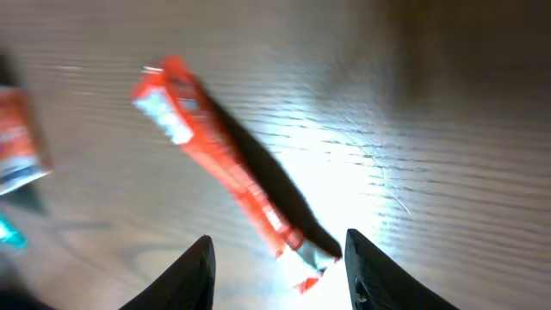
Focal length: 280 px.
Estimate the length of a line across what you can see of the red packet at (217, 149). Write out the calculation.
Real size ≈ 15.7 cm
Endpoints: (146, 69), (324, 270)
Apparent size = √((324 - 146)² + (270 - 69)²) = 268 px
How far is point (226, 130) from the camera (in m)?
0.16
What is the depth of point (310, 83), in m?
0.13
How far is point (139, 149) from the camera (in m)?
0.19
